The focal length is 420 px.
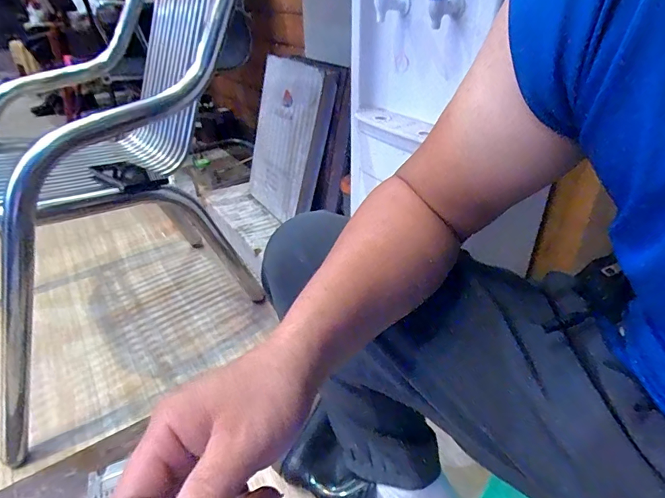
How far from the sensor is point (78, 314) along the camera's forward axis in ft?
3.410

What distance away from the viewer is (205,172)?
5.236 feet

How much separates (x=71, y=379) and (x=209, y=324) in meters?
0.293

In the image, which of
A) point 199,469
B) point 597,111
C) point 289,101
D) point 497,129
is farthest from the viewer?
point 289,101

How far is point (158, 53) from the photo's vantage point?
1.114m

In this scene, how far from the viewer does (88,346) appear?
94.8cm

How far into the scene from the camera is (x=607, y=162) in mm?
240

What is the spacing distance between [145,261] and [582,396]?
1164mm

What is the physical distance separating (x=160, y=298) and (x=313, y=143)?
1.851 ft

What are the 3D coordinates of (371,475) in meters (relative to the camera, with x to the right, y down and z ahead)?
(0.055, 0.318, 0.590)

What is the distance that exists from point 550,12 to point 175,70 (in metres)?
1.258

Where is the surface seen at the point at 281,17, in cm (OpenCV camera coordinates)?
(-17.9, -82.1, 149.4)

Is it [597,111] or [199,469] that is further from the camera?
[597,111]

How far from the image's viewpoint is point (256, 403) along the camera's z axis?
0.731 feet

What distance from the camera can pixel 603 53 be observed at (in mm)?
215

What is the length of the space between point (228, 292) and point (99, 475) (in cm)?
49.3

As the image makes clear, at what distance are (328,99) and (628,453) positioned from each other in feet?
3.136

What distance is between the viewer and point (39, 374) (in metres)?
0.883

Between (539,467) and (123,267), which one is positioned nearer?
(539,467)

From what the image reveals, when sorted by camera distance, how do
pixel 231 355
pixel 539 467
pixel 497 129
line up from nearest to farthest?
1. pixel 497 129
2. pixel 539 467
3. pixel 231 355

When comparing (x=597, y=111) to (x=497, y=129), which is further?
(x=497, y=129)

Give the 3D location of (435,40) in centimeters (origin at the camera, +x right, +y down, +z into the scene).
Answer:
(15.2, -30.9, 62.6)

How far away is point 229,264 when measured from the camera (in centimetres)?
94.2
